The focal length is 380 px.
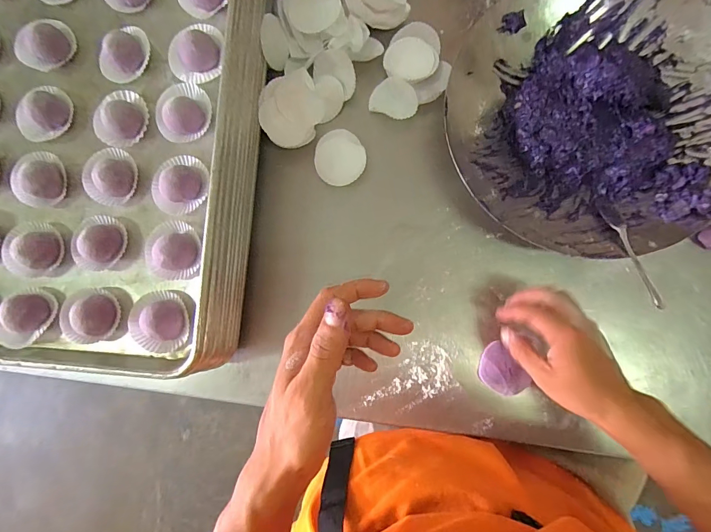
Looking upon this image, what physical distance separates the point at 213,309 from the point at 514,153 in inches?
14.93

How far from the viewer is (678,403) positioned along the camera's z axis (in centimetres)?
44.2

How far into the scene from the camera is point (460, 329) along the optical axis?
0.46 meters

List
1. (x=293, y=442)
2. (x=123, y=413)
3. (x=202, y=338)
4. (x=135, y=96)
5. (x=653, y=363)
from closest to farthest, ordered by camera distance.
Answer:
(x=293, y=442), (x=202, y=338), (x=135, y=96), (x=653, y=363), (x=123, y=413)

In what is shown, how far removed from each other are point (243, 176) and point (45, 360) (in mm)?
282

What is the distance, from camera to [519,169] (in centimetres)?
44.8

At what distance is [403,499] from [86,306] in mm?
358

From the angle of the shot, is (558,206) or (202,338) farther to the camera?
(558,206)

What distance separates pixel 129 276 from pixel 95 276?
0.03 metres

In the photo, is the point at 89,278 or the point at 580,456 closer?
the point at 89,278

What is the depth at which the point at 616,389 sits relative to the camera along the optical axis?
333 millimetres

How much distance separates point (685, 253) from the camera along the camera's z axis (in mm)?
442

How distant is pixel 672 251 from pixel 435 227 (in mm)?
272

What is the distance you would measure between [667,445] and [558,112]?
12.96 inches

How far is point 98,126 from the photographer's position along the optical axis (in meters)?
0.40

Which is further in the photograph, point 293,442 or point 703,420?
point 703,420

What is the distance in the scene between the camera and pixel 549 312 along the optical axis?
1.186ft

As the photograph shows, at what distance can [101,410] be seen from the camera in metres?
1.39

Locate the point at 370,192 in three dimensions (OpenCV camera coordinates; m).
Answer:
(0.018, -0.089, 0.464)

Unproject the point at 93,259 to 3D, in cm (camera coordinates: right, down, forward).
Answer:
(-26.7, -0.6, 39.1)

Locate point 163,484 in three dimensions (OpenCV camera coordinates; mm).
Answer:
(-682, 774, 1358)

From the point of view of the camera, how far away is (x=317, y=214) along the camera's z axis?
46.9 centimetres

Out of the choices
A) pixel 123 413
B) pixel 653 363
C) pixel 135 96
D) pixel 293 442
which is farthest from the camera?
pixel 123 413
